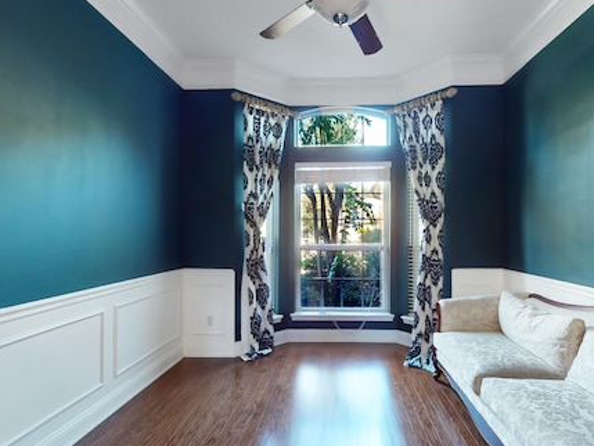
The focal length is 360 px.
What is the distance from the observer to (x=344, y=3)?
1923 mm

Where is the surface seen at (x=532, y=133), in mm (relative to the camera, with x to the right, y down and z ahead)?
(2023, -764, 2922)

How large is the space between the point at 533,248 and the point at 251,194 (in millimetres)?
2764

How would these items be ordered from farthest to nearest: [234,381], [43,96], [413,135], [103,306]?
[413,135]
[234,381]
[103,306]
[43,96]

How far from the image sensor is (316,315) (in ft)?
14.1

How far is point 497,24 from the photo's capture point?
9.50 feet

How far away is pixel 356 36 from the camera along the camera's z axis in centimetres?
251

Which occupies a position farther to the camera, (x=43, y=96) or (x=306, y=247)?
(x=306, y=247)

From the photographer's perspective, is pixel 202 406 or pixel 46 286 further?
pixel 202 406

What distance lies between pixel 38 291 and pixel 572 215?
11.2 ft

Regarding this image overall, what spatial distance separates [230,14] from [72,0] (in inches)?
42.3

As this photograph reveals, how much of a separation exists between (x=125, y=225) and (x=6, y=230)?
1.00m

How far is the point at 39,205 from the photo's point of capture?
6.92 ft

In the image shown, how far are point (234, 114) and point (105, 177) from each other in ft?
5.19

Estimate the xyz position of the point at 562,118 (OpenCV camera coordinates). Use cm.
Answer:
(195, -77, 248)

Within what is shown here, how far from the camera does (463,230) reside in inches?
138

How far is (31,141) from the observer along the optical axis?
6.81ft

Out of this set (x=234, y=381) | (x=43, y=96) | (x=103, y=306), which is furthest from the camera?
(x=234, y=381)

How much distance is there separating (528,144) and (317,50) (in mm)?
2097

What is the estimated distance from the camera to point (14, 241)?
1.96 meters

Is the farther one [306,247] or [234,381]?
[306,247]

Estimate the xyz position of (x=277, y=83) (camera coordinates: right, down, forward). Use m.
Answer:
(-0.19, -1.57, 4.13)

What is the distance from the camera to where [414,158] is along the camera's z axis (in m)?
3.80
